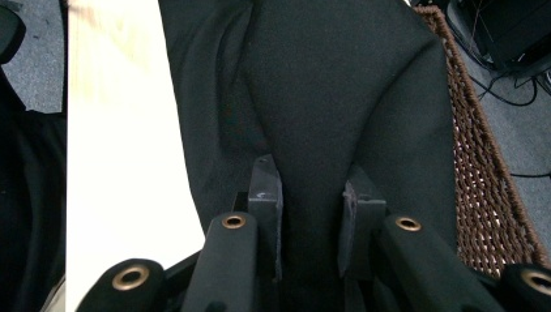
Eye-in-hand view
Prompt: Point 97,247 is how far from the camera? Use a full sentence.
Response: The estimated depth of point 97,247 from the camera is 32.7 centimeters.

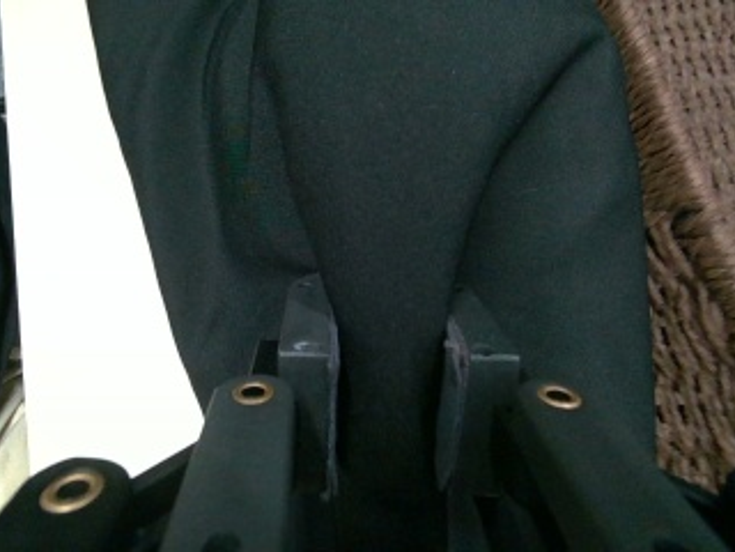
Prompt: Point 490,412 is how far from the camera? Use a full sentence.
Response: The estimated depth of point 490,412 from the camera is 7.9 centimeters.

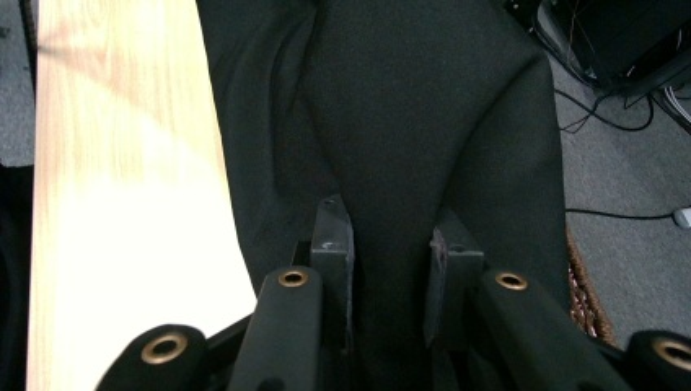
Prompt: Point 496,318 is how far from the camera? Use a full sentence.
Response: The estimated depth of point 496,318 from the camera is 6.2 centimeters.

